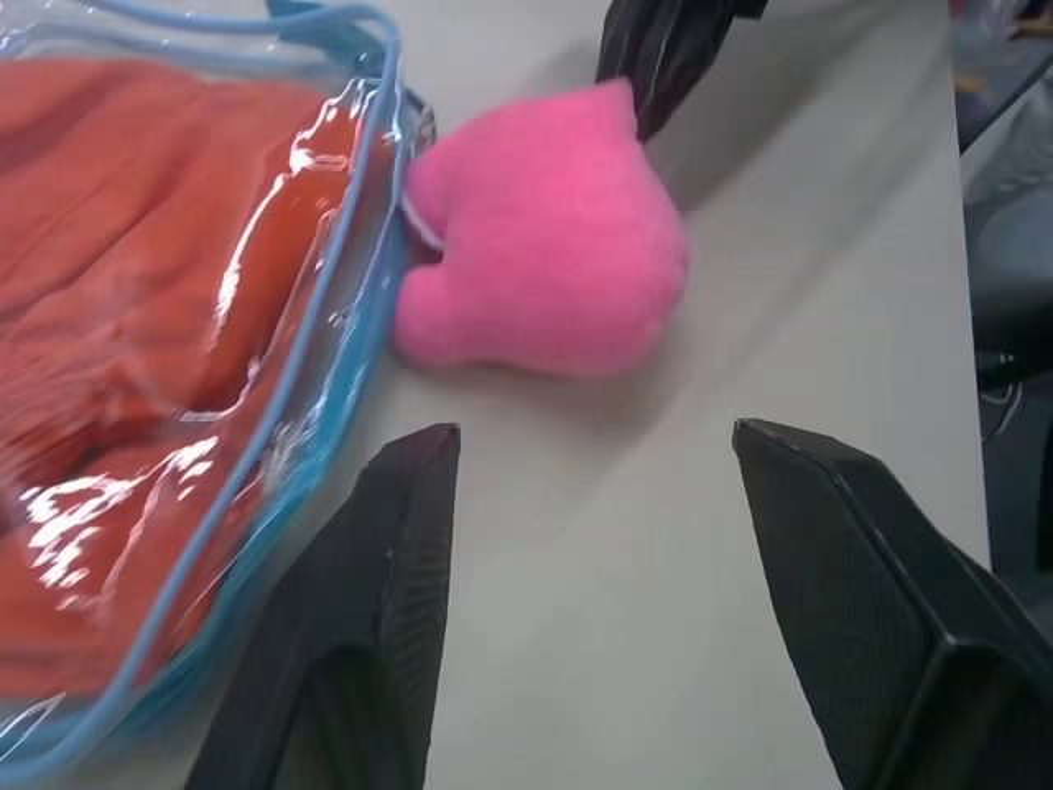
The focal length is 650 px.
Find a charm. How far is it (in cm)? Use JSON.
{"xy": [545, 246], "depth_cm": 17.2}
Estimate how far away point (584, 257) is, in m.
0.17
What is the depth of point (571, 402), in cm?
17.9
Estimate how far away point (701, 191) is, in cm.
21.4
